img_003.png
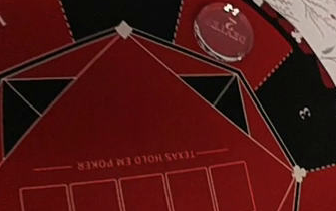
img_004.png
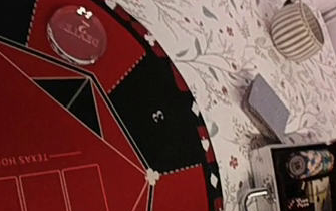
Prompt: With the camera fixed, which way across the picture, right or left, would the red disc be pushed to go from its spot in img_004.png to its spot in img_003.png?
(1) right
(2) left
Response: 1

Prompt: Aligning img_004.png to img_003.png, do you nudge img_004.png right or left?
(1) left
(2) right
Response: 2

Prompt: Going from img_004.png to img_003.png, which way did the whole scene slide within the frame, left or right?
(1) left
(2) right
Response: 2

